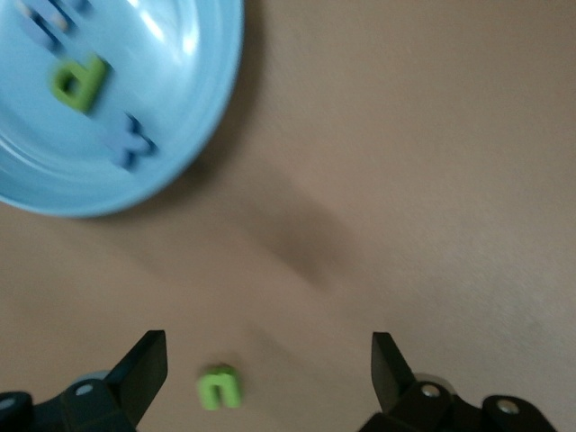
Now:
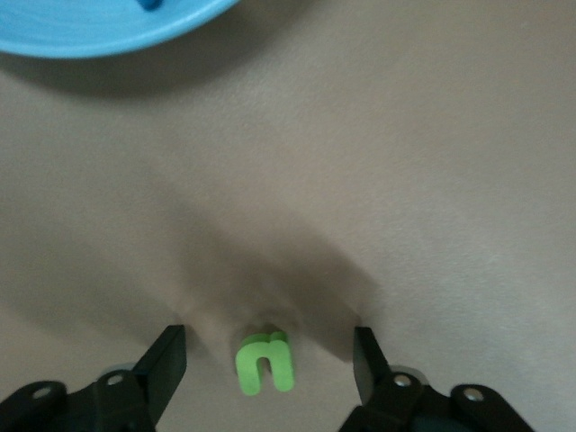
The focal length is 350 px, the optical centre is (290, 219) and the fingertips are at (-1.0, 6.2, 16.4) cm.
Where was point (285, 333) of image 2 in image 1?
[233, 368]
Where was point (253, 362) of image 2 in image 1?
[207, 388]
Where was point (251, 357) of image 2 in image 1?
[206, 384]
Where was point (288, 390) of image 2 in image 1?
[237, 407]
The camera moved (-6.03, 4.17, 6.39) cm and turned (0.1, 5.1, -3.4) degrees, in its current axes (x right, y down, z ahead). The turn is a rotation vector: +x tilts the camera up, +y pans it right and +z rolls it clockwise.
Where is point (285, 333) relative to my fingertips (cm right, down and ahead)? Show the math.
Match in image 1: (233, 368)
Lens distortion: small
Corrected for the turn = (233, 368) rotated by (-0.1, -5.1, 3.4) degrees = (191, 367)
Disparity in x = 191 − 285 = -94 px
Pixels from centre = 191 − 290 = -99 px
Depth = (focal length × move right − pixels from centre × move ahead) ÷ disparity = (350 × (-6.03) − (-99) × 6.39) ÷ (-94) = (-2110.5 − (-632.61)) ÷ (-94) = -1477.89 ÷ (-94) = 15.7 cm
Right of the camera = (x − centre x) × depth ÷ focal length = (285 − 290) × 15.7 ÷ 350 = -0.2 cm
Down from the camera = (y − centre y) × depth ÷ focal length = (333 − 219) × 15.7 ÷ 350 = 5.1 cm
From the fingertips = (right, down, depth) − fingertips = (-0.2, 5.1, 15.7) − (-1.0, 6.2, 16.4) = (0.8, -1.1, -0.7) cm
Between the fingers? maybe
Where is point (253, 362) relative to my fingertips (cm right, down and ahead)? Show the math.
Match in image 1: (207, 388)
Lens distortion: small
Corrected for the turn = (207, 388) rotated by (-0.1, -5.1, 3.4) degrees = (163, 387)
Disparity in x = 163 − 253 = -90 px
Pixels from centre = 163 − 290 = -127 px
Depth = (focal length × move right − pixels from centre × move ahead) ÷ disparity = (350 × (-6.03) − (-127) × 6.39) ÷ (-90) = (-2110.5 − (-811.53)) ÷ (-90) = -1298.97 ÷ (-90) = 14.4 cm
Right of the camera = (x − centre x) × depth ÷ focal length = (253 − 290) × 14.4 ÷ 350 = -1.5 cm
Down from the camera = (y − centre y) × depth ÷ focal length = (362 − 219) × 14.4 ÷ 350 = 5.9 cm
From the fingertips = (right, down, depth) − fingertips = (-1.5, 5.9, 14.4) − (-1.0, 6.2, 16.4) = (-0.5, -0.3, -2.0) cm
Between the fingers? yes
